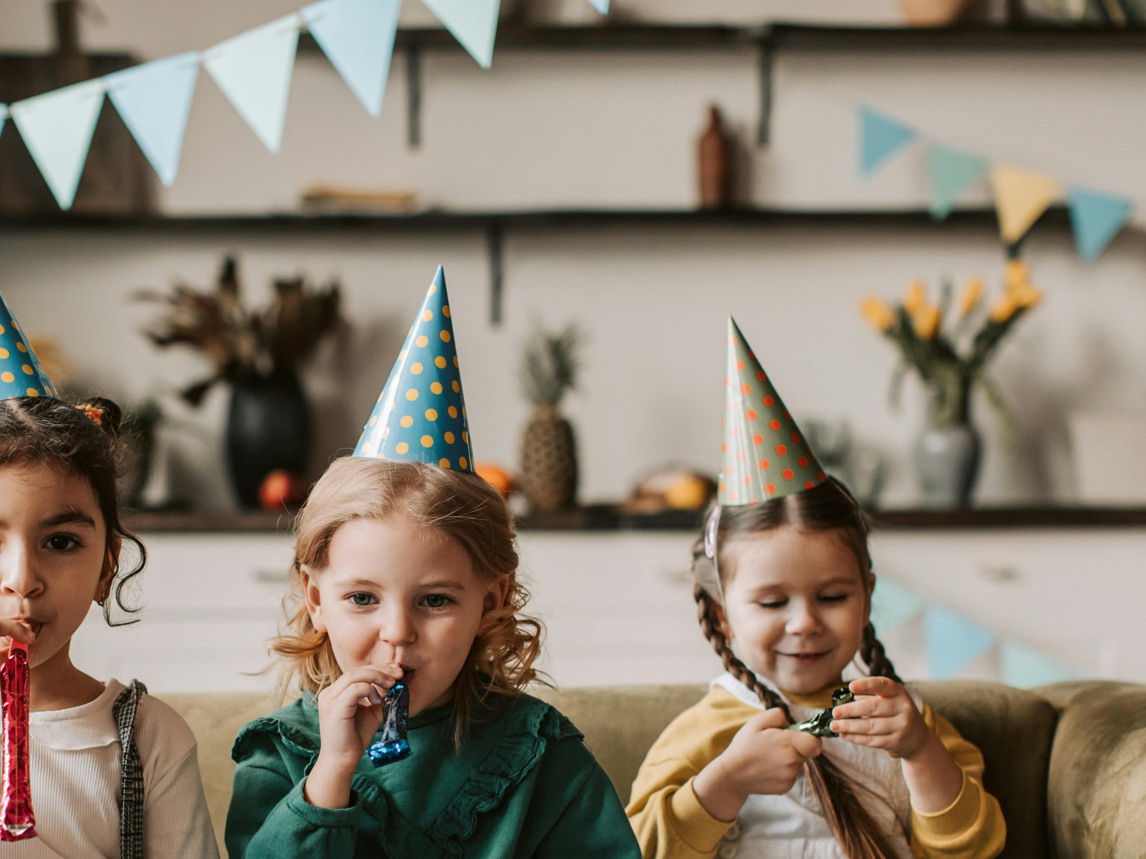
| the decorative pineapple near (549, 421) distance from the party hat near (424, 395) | 5.1 ft |
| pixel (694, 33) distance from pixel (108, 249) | 3.5 ft |
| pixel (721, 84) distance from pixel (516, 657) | 6.5 ft |
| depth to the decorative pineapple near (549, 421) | 10.2 ft |
